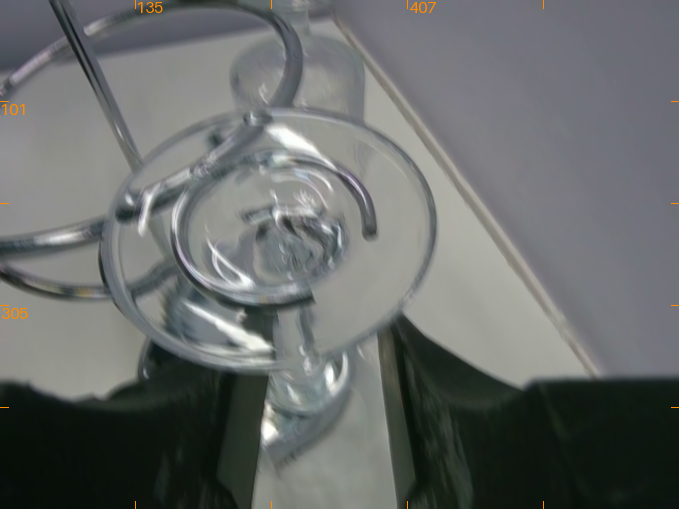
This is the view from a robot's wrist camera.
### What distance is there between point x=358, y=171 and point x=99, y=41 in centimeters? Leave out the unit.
70.7

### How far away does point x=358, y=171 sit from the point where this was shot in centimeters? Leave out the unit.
9.7

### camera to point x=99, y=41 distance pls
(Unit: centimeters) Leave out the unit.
61.8

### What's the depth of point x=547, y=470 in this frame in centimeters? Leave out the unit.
3.5

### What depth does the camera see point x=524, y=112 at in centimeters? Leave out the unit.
33.3

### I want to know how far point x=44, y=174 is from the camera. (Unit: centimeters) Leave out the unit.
44.1

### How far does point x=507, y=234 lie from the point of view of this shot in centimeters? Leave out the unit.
39.4

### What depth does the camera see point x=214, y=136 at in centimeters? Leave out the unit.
9.8

